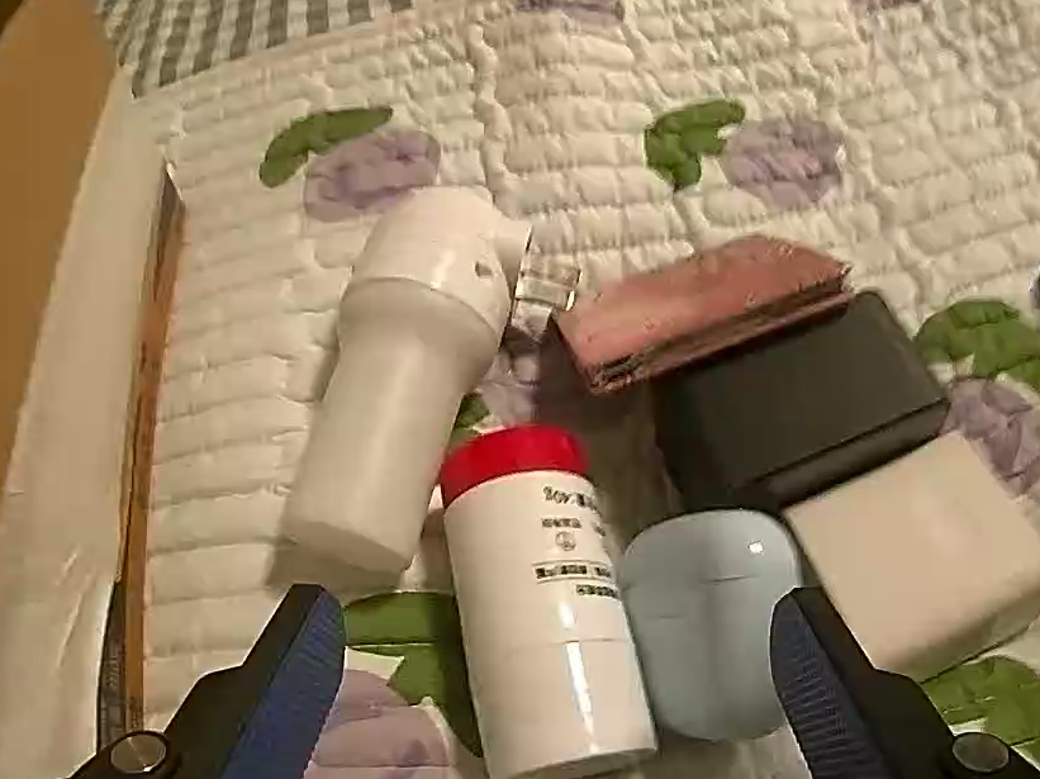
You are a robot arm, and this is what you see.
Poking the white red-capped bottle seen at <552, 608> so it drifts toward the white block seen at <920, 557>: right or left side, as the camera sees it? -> left
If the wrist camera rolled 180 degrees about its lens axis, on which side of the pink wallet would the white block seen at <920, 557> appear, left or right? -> left
